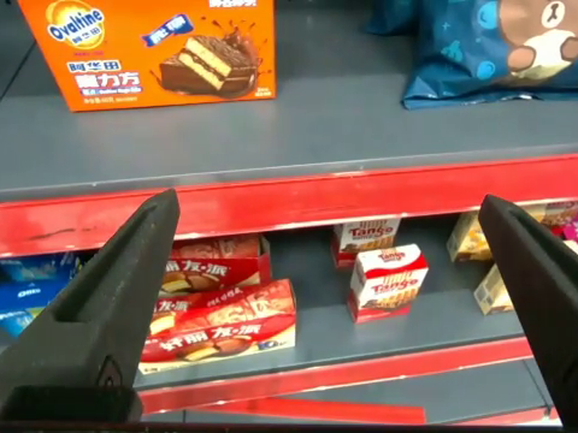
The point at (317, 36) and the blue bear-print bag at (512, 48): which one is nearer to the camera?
blue bear-print bag at (512, 48)
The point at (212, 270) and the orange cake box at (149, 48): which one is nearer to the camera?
orange cake box at (149, 48)
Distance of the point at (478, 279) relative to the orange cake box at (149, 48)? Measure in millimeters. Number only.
594
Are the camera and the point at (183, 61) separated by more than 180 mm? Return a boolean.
True
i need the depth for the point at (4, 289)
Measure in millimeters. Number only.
526
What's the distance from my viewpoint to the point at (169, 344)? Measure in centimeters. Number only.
52.3
